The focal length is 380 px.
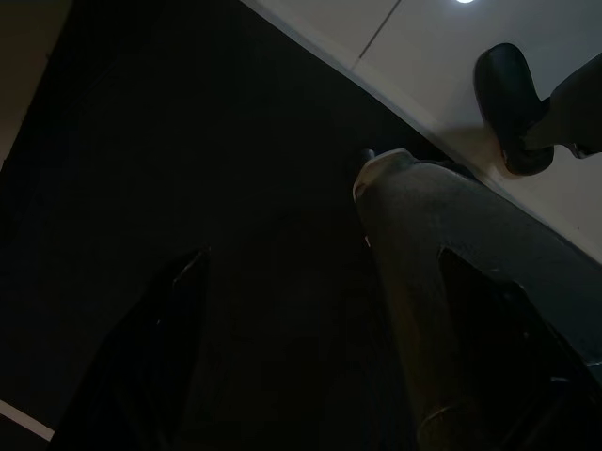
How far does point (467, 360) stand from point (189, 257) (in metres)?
0.074

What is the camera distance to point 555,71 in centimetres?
52.8

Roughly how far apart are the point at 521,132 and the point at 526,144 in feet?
0.063

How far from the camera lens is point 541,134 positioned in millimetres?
477

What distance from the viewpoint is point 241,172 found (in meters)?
0.574

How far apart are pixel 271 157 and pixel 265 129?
4.2 centimetres

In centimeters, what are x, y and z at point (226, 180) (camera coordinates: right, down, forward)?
(-11.5, -7.0, 57.8)

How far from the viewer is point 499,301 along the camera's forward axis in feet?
0.264

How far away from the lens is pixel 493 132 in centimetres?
55.9

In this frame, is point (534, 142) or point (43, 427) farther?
point (43, 427)

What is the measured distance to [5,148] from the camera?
574 mm

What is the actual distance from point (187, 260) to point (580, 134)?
42.2 centimetres

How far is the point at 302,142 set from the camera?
561 millimetres

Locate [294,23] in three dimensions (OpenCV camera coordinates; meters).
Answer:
(-0.009, -0.284, 0.524)

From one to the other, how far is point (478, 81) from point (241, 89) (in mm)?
342

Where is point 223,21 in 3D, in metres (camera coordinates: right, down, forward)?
(-0.109, -0.287, 0.521)

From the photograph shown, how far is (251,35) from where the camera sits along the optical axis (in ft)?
1.725

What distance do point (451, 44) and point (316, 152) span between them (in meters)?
0.242

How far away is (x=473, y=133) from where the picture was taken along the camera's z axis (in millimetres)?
557
